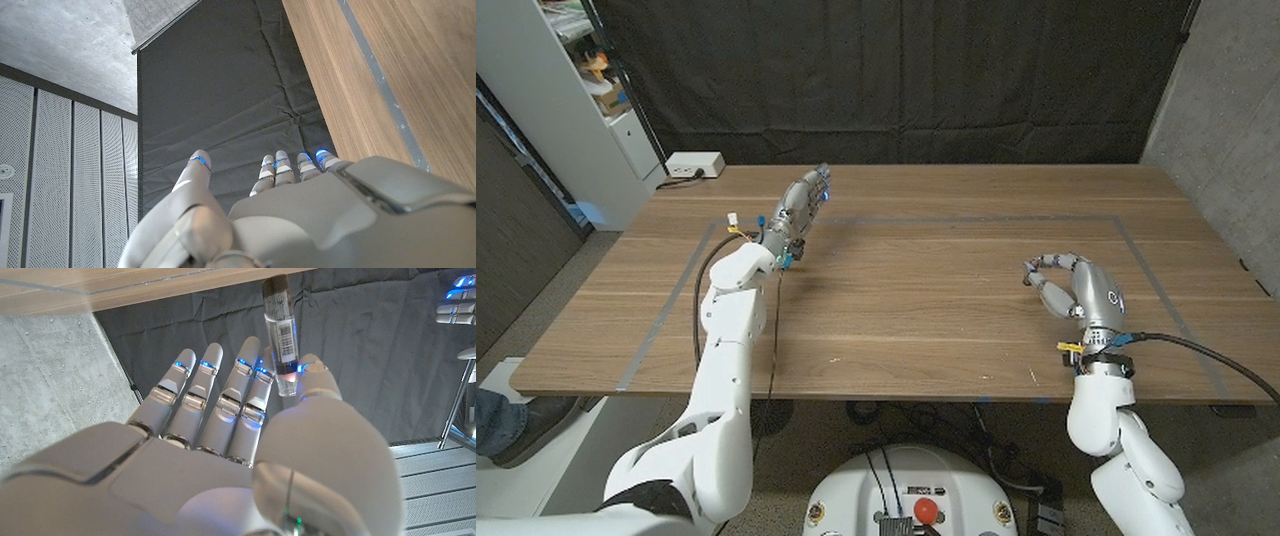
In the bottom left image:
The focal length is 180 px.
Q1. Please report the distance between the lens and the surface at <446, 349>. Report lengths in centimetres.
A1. approximately 78.7 cm

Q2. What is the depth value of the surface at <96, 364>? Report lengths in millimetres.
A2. approximately 714 mm

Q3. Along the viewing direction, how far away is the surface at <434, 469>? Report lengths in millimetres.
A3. approximately 1053 mm

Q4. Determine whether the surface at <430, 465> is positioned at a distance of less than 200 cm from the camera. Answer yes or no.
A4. yes

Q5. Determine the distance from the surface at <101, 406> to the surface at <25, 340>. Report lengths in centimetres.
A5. approximately 27.1 cm

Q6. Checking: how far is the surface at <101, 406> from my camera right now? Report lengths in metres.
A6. approximately 0.704 m

